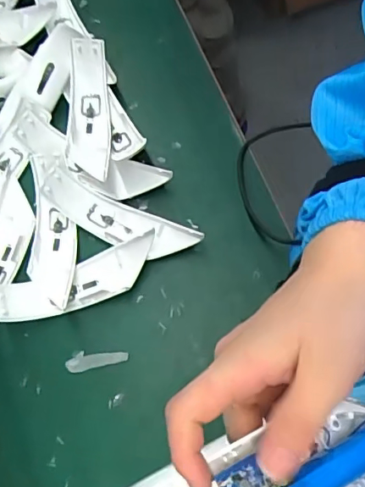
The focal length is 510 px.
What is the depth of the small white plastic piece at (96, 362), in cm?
54.3
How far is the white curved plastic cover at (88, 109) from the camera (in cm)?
59.4
